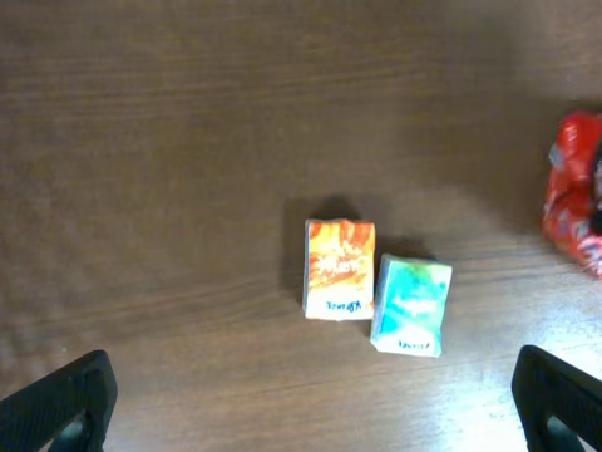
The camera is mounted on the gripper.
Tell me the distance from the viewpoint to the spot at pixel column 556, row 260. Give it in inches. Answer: 13.7 in
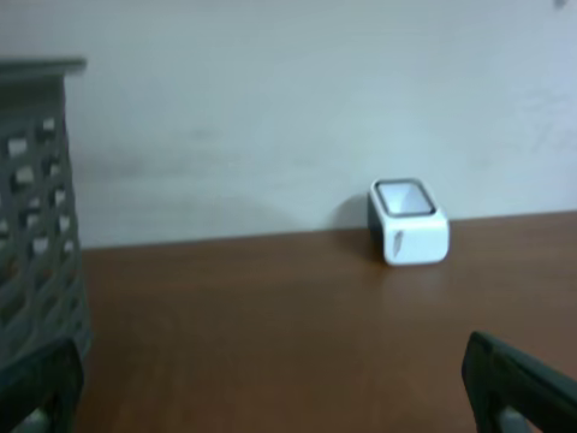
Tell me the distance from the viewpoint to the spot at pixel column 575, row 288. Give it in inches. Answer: 19.1 in
